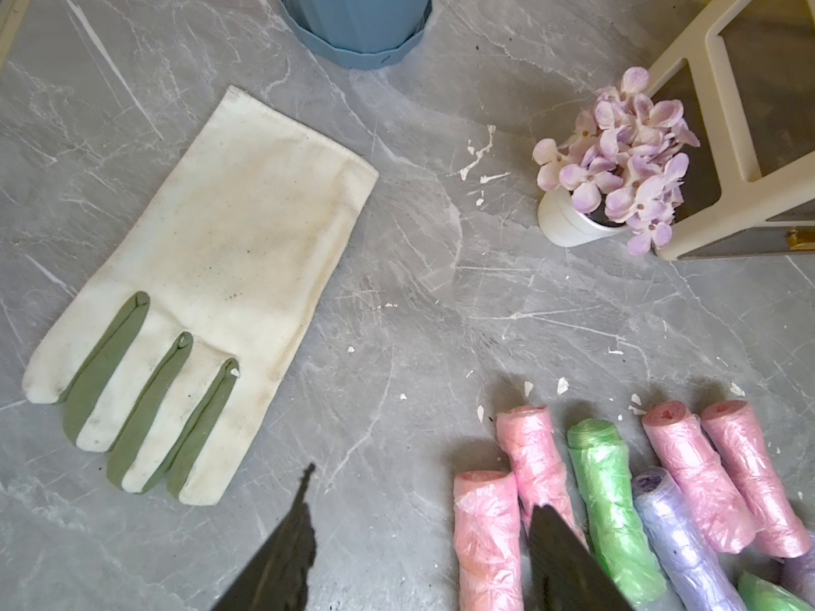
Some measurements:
[request] Which is the more faraway one, the pink roll @ (729, 422) or the glove @ (163, 356)?
[reply] pink roll
[request] I need the width of the glove @ (163, 356). Measure in millimeters. Digits only.
[reply] 133
